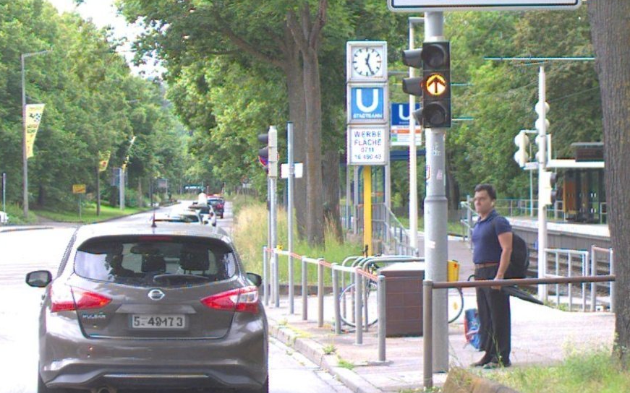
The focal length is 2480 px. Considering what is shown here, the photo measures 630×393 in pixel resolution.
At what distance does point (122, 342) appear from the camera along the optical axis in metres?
17.9

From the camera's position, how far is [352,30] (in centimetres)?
5855

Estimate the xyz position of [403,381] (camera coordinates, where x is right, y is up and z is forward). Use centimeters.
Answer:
(82, -171, 2295)

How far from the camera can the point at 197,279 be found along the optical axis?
18024 millimetres

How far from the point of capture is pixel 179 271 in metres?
18.1

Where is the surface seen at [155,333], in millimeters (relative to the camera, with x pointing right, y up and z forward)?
(-1152, -982, 17882)

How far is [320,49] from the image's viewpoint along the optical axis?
61.4 m

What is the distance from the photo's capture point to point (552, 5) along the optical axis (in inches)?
915

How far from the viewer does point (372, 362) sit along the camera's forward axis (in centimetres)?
2565

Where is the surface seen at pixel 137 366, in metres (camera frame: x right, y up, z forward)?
(-1.27, -1.21, 17.72)

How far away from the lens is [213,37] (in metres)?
59.9

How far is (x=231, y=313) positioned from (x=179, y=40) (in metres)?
42.5

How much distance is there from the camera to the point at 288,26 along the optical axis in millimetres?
61268
